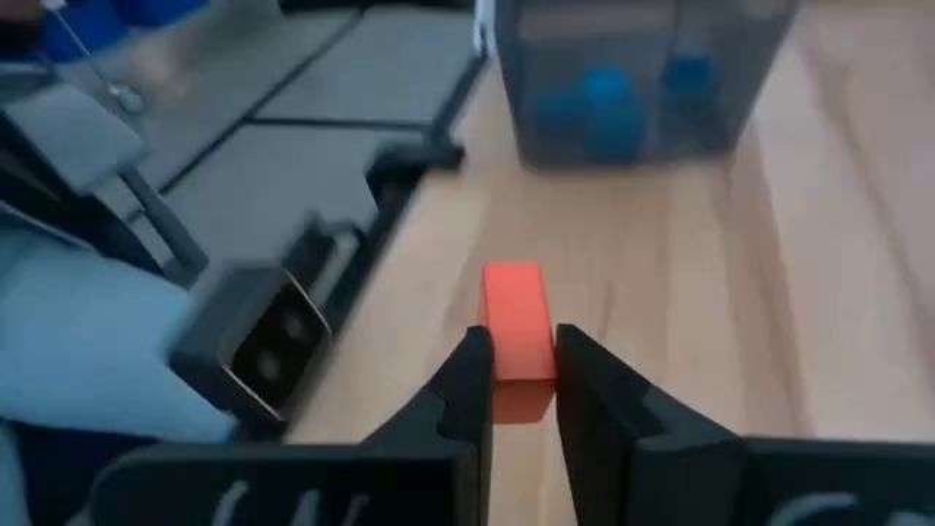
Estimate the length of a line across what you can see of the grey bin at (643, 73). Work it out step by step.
Physical span ≈ 12.2 cm
Opposite edges: (506, 84), (760, 84)
Span in pixels = 760 - 506 = 254 px
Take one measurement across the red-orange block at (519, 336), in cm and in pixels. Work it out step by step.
Physical span ≈ 3.9 cm
Opposite edges: (513, 262), (526, 422)
Span in pixels = sqrt((526 - 513)^2 + (422 - 262)^2) = 161 px
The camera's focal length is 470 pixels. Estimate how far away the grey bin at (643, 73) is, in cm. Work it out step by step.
Distance = focal length * physical span / span in pixels = 470 * 12.2 / 254 = 22.6 cm
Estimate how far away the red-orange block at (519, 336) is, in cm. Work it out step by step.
Distance = focal length * physical span / span in pixels = 470 * 3.9 / 161 = 11.4 cm
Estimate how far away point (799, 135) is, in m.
0.262
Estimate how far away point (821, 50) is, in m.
0.319
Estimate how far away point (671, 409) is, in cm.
6.6
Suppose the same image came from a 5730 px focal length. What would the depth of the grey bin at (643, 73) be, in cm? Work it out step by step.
Distance = focal length * physical span / span in pixels = 5730 * 12.2 / 254 = 275.2 cm
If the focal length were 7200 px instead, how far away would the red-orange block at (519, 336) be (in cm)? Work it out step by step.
Distance = focal length * physical span / span in pixels = 7200 * 3.9 / 161 = 174.4 cm
